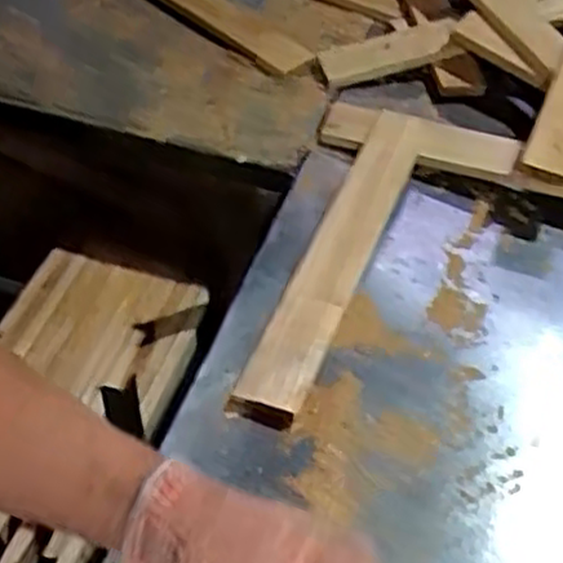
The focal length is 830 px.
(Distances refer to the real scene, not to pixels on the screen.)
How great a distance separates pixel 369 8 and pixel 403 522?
898mm

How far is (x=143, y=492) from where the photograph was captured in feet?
1.346

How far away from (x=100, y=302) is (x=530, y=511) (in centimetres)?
67.8

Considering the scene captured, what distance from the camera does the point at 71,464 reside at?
42.0 centimetres

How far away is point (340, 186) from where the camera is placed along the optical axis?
105.8 cm

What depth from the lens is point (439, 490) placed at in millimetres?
789

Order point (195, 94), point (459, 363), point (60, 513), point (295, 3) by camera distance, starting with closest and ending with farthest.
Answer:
point (60, 513), point (459, 363), point (195, 94), point (295, 3)

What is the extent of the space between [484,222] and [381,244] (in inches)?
5.92

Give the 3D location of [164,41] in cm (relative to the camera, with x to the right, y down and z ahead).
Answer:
(-19.1, -39.4, 136.5)

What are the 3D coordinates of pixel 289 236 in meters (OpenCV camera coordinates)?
(0.011, -0.055, 1.016)

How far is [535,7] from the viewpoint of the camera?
123.0 centimetres

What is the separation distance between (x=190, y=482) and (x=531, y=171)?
0.728 metres

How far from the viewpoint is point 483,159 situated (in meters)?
1.041

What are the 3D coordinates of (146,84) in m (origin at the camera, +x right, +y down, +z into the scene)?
(-0.200, -0.294, 1.242)

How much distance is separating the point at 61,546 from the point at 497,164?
2.236 ft

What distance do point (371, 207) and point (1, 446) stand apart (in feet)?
2.291

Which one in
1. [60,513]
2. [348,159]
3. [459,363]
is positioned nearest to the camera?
[60,513]

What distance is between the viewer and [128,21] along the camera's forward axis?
1387mm

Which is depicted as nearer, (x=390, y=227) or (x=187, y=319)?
(x=390, y=227)

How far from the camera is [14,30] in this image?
139.2 cm

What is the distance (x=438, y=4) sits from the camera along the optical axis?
1.366m

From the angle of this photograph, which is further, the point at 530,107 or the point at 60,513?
the point at 530,107

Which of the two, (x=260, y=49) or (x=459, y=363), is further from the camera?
(x=260, y=49)
